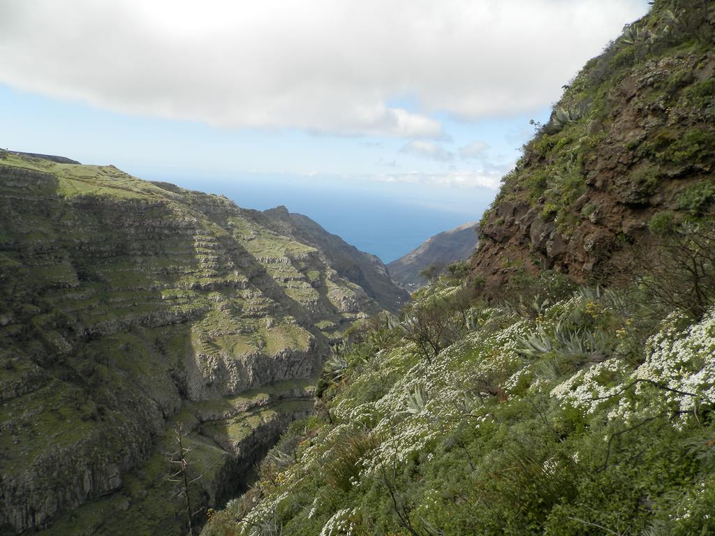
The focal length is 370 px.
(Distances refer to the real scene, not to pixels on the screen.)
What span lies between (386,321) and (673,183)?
27.1 meters

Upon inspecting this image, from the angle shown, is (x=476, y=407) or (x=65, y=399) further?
(x=65, y=399)

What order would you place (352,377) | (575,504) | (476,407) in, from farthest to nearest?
(352,377), (476,407), (575,504)

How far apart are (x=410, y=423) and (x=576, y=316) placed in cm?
597

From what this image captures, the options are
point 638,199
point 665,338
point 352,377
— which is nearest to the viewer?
point 665,338

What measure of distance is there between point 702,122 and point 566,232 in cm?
523

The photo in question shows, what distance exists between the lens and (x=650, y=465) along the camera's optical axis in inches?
201

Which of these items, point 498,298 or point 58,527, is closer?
point 498,298

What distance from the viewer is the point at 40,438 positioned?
6450 cm

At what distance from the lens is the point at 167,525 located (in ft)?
210

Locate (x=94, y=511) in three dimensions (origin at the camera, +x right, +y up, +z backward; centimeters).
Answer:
(-4740, -4400, -6638)

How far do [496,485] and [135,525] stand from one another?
8141cm

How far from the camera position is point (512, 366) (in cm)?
1100

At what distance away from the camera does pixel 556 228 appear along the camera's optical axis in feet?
51.7

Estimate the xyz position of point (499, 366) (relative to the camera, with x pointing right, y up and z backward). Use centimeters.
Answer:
(435, -303, -1127)

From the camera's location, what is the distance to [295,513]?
35.2 feet

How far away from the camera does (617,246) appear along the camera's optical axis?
13016 mm

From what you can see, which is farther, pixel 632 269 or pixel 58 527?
pixel 58 527

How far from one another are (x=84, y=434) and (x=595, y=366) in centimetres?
8776

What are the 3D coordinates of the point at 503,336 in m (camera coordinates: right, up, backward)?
(5.23, -2.45, -13.23)

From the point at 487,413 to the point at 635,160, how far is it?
10781mm

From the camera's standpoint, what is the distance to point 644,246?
460 inches

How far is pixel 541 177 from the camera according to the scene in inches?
727
